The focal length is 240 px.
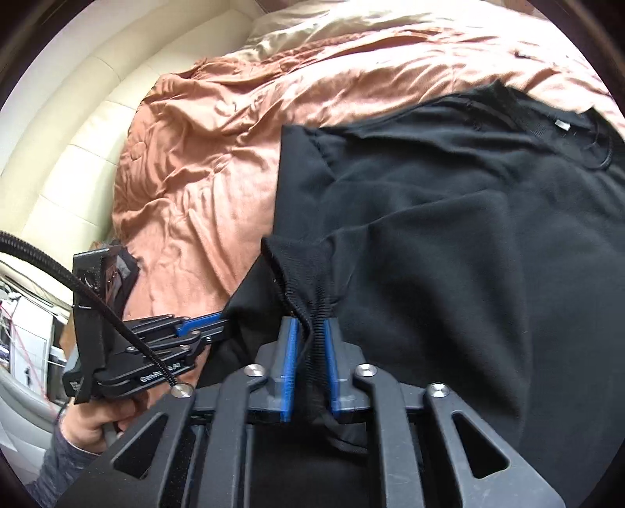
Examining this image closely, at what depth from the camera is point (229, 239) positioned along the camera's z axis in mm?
282

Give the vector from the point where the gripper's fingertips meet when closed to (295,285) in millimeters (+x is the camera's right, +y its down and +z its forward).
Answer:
(-10, -25, 22)

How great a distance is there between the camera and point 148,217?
0.47 metres

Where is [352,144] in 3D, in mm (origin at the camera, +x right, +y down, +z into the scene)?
(46, -133, 244)

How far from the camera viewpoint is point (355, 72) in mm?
285

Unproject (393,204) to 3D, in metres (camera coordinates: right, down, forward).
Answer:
(0.066, -0.048, 0.184)

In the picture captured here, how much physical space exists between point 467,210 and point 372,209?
77 millimetres

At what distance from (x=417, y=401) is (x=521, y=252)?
128 millimetres

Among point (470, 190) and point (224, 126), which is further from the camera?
point (224, 126)

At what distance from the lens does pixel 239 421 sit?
0.06 metres

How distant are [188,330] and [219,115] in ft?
1.51

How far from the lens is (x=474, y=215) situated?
14.1cm

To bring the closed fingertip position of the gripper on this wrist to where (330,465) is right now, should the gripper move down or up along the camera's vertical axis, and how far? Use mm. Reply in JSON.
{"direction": "down", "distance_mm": 96}

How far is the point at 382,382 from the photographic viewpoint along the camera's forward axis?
72 mm

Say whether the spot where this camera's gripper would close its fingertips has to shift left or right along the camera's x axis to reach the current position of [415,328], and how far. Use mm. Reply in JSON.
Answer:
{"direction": "right", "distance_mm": 64}

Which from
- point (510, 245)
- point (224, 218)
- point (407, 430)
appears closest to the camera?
point (407, 430)

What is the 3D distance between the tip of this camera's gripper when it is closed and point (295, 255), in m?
0.06

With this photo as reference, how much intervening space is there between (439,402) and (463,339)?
0.07m

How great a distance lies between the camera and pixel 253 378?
0.248ft

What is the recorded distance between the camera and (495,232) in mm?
129

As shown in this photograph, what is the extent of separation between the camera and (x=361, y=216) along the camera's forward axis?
7.71 inches

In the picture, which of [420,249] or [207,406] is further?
[420,249]

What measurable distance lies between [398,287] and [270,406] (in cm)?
11.6

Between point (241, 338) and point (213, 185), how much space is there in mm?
294

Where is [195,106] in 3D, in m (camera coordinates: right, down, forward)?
(-0.266, -0.369, 0.437)

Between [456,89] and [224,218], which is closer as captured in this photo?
[456,89]

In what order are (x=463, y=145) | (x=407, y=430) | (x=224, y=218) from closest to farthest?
(x=407, y=430) < (x=463, y=145) < (x=224, y=218)
